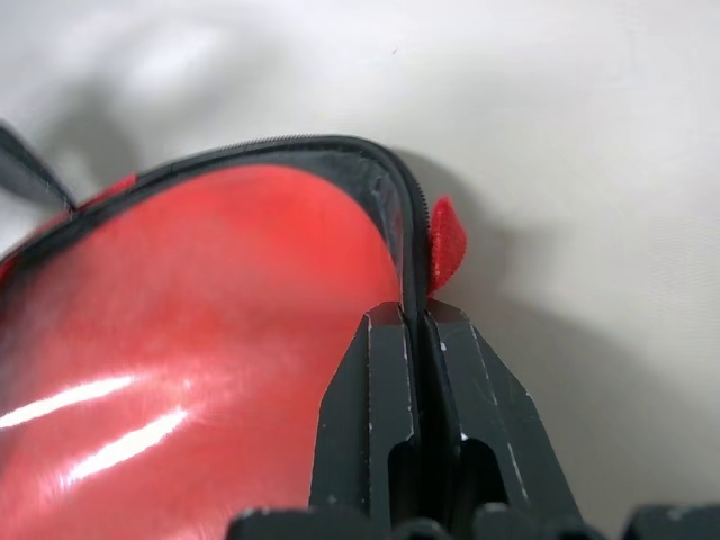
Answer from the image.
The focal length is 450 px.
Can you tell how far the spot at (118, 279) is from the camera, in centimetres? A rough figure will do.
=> Its depth is about 15 cm.
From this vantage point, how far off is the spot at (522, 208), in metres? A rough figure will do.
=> I'd estimate 0.11 m.
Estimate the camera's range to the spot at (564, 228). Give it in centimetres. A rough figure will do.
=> Its depth is about 11 cm.
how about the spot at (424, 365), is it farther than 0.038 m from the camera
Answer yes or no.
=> yes
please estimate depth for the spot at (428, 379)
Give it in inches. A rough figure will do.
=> Maybe 3 in.
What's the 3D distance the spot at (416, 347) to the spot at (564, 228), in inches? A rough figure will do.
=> That's roughly 2 in.
